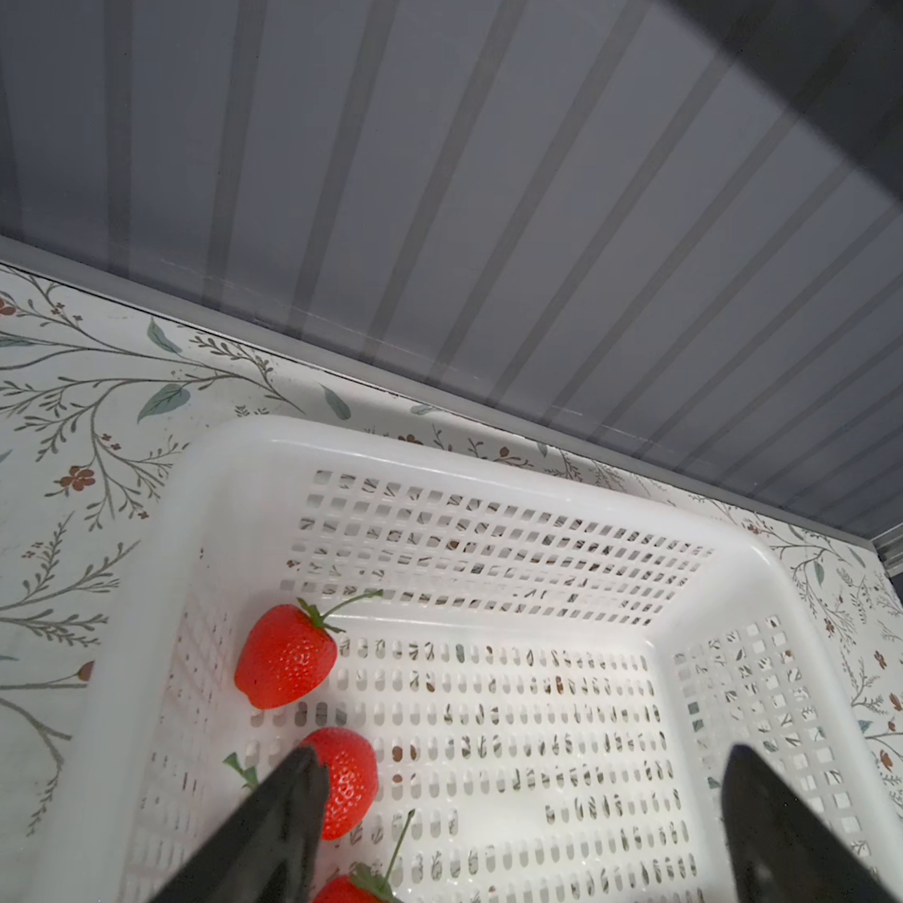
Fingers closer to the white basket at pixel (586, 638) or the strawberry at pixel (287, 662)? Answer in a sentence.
Closest is the strawberry.
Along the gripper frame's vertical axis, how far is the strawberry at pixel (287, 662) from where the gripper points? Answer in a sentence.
The up/down offset of the strawberry at pixel (287, 662) from the tool axis, in gripper coordinates, is 95 mm down.
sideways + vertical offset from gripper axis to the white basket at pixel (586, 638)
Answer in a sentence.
Move the gripper 46 mm right and 177 mm down.
